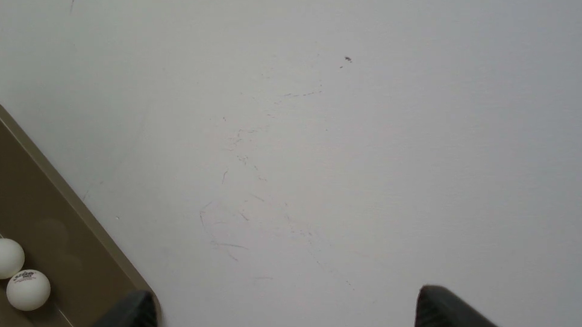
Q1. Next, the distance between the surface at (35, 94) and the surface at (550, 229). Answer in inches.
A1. 18.9 in

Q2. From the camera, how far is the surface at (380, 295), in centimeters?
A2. 46.9 cm

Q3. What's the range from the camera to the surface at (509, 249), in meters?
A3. 0.420 m

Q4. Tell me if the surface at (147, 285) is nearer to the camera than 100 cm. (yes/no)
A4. Yes

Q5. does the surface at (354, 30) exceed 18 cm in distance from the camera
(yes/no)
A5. Yes

